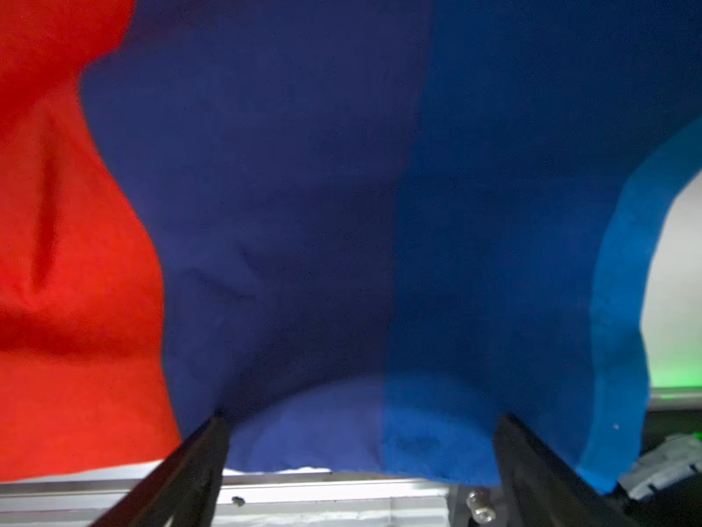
What's the range from the camera to the surface at (219, 489)? A rough figure will do. Say it as you would aloud.
Answer:
Nine centimetres
How much distance separates the camera from the surface at (147, 280)? A rough figure will do. Say it as you would aloud.
Answer:
Ten centimetres
What's the depth to the surface at (626, 313)? A rough figure will do. Say it as you would aloud.
Answer:
Ten centimetres
Let me know the depth of the surface at (680, 239). A rough figure will do. Say it as you would aloud.
Answer:
Nine centimetres
quick check: the surface at (226, 255) or the surface at (577, 465) closer to cam?
Answer:
The surface at (226, 255)
What depth does the camera see the surface at (225, 194) at? A rough figure will do. Say it as you would aloud.
Answer:
Nine centimetres
Please determine how far apart the surface at (577, 465) and the surface at (626, 313) are. A rough figure will do. Say it as you would aloud.
Answer:
Seven centimetres
